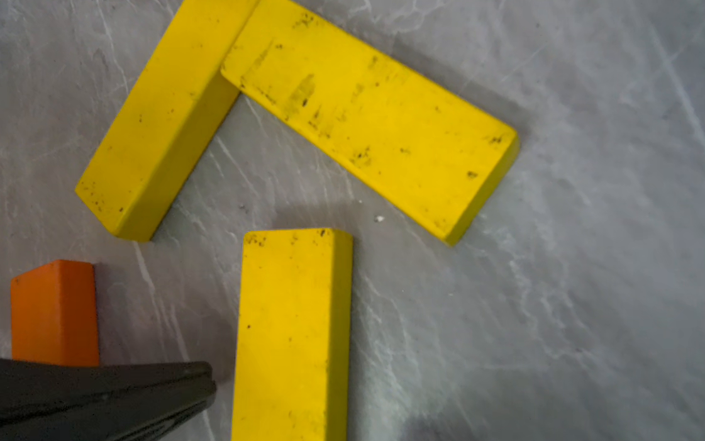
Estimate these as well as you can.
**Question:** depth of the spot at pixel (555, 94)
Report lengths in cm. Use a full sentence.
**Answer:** Seen from the camera, the spot at pixel (555, 94) lies at a depth of 11.3 centimeters.

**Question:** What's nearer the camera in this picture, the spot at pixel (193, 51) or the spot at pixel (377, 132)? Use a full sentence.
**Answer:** From the camera's viewpoint, the closer of the spot at pixel (193, 51) and the spot at pixel (377, 132) is the spot at pixel (377, 132).

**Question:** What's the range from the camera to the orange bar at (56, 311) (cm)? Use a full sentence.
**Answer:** The orange bar at (56, 311) has a depth from the camera of 15.1 centimeters.

